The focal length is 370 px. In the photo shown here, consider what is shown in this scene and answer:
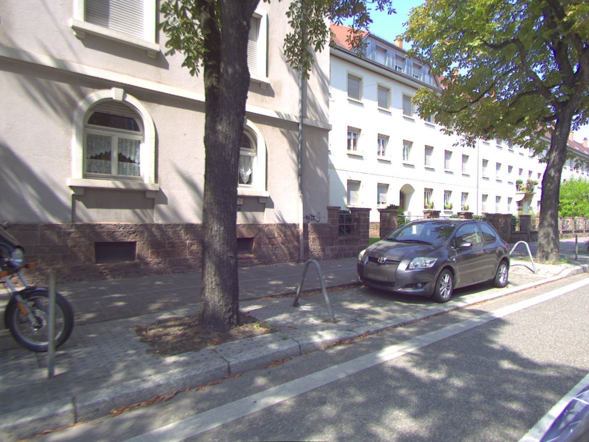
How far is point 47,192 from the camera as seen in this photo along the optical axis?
22.5 feet

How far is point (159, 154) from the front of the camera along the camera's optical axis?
8.19 meters

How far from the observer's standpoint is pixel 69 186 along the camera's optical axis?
7087 millimetres

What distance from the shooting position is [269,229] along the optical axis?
10.0m

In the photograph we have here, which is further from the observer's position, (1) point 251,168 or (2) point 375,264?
(1) point 251,168

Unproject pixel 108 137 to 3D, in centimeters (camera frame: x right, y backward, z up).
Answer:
(-396, -771, 171)

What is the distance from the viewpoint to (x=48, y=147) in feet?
22.5

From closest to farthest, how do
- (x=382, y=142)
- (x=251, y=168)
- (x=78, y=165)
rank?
(x=78, y=165), (x=251, y=168), (x=382, y=142)

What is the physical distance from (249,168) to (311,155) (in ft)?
7.03

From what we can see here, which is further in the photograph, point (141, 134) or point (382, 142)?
point (382, 142)

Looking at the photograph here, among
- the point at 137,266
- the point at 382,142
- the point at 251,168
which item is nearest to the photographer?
the point at 137,266

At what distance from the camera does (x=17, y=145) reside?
6555 mm

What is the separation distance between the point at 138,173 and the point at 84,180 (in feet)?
3.82

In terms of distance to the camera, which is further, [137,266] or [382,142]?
[382,142]

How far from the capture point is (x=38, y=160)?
6.75 meters

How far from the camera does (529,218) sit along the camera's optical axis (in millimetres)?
22356

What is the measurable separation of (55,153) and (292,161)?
582 cm

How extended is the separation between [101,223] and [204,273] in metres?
2.35

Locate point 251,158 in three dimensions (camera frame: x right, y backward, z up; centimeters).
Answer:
(-118, -998, 163)

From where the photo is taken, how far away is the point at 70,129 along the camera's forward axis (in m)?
7.05

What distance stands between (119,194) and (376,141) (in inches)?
690

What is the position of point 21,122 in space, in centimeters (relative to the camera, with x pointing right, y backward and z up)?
(-495, -657, 172)

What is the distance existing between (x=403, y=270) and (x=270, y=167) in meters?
4.98
